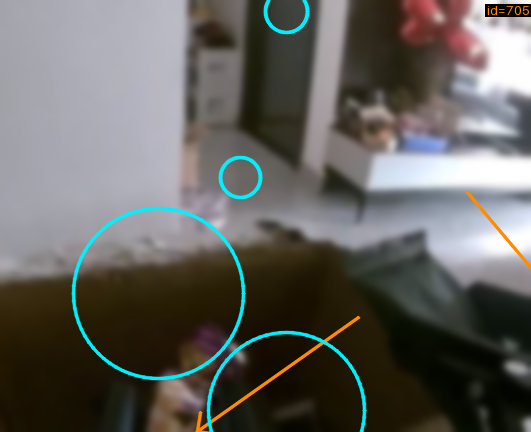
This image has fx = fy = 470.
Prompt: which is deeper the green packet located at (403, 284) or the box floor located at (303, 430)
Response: box floor

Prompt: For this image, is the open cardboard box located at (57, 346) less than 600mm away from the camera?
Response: Yes.

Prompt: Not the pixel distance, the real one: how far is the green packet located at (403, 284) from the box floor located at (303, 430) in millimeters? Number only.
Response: 203

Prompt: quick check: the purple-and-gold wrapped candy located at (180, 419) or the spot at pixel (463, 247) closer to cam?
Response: purple-and-gold wrapped candy located at (180, 419)

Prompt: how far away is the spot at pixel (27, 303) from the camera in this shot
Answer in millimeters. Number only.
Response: 221

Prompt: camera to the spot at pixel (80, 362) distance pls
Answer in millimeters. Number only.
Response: 252

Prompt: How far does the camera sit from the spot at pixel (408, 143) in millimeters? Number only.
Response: 2238

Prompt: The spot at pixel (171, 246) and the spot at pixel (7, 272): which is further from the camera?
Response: spot at pixel (171, 246)

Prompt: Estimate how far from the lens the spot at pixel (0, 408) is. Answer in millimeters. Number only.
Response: 236

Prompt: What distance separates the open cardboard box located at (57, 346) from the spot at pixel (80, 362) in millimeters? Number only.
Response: 20

